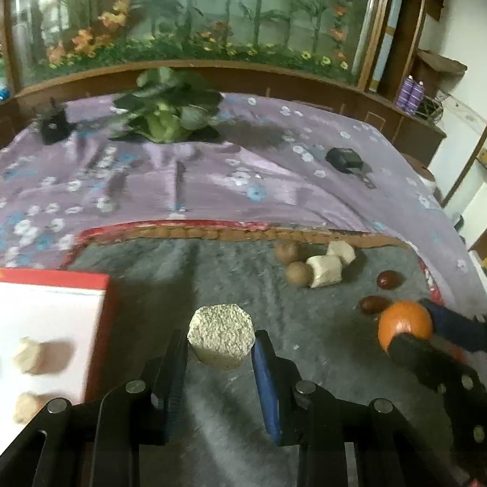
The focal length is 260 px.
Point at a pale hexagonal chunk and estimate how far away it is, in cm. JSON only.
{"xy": [220, 342], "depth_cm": 11.0}
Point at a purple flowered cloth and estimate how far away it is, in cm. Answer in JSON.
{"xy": [136, 181], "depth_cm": 29.8}
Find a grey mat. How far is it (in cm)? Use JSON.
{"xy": [230, 271], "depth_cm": 22.6}
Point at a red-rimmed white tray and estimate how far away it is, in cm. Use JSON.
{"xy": [21, 277], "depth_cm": 18.4}
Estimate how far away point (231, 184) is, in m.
0.297
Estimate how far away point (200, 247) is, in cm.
23.4
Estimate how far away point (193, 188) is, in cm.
29.2
